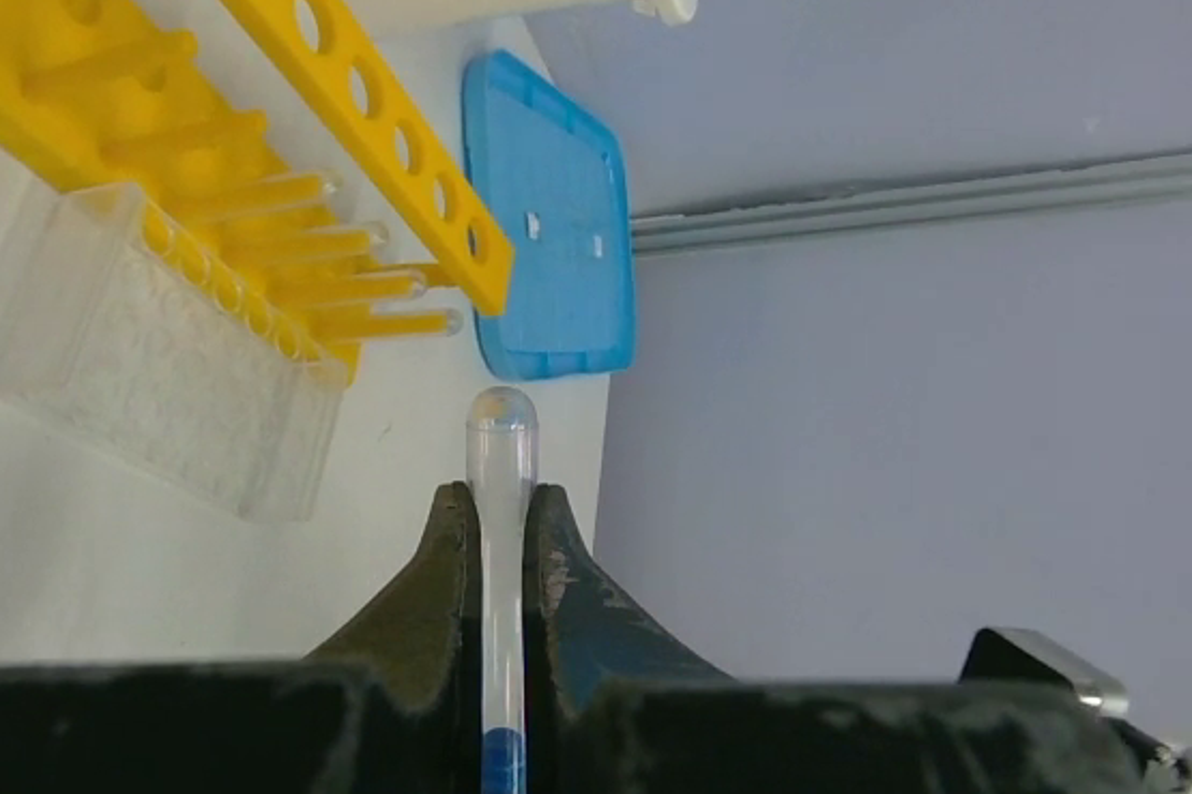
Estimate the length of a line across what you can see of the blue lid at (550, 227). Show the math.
Actual size ≈ 24.4 cm
Edges: (540, 75), (560, 374)
Apparent size = √((560 − 540)² + (374 − 75)²) = 300 px
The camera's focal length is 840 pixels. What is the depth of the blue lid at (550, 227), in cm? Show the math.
Depth = focal length × actual size ÷ apparent size = 840 × 24.4 ÷ 300 = 68.3 cm
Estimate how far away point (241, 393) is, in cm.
36.2
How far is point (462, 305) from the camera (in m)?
0.563
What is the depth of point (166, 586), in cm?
32.4
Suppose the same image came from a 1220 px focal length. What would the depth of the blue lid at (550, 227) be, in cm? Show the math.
Depth = focal length × actual size ÷ apparent size = 1220 × 24.4 ÷ 300 = 99.2 cm
